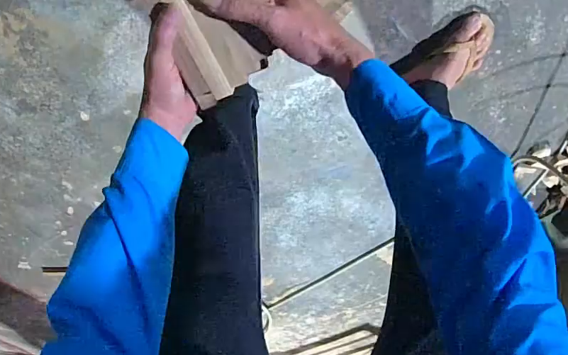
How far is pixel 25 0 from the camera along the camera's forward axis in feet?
2.26

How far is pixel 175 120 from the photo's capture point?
468 millimetres

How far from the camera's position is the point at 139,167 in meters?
0.43

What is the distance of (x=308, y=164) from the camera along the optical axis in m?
1.09

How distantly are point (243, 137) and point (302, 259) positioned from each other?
30.78 inches

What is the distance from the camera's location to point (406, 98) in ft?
1.21

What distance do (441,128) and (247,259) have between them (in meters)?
0.37

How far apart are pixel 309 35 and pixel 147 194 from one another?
0.726 feet

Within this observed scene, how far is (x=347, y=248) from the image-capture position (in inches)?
53.25

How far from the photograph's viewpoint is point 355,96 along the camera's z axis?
394mm

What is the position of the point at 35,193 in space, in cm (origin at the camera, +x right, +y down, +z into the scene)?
(-71.6, 5.4, 112.5)

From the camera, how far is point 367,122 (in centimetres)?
39.5

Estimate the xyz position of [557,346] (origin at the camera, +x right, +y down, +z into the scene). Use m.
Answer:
(0.191, 0.116, 0.241)

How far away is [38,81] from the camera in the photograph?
2.738ft

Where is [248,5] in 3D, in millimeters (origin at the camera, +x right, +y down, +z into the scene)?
(-30, -159, 382)
